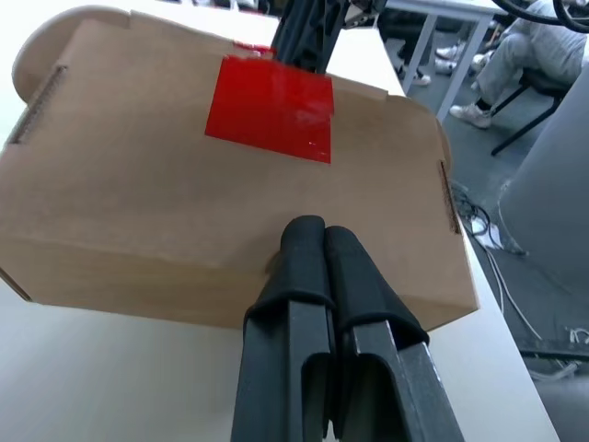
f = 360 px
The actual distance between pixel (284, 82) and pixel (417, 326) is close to 10.7 centimeters.
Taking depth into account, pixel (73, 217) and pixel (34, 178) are 1.5 centimeters apart.
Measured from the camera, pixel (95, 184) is 9.6 centimeters away.
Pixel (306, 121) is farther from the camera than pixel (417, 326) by 6.9 centimeters.
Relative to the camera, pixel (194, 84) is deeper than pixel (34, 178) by 3.3 centimeters.
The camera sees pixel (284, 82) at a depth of 13.8 centimeters.
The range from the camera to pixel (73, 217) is 9.0 centimeters.
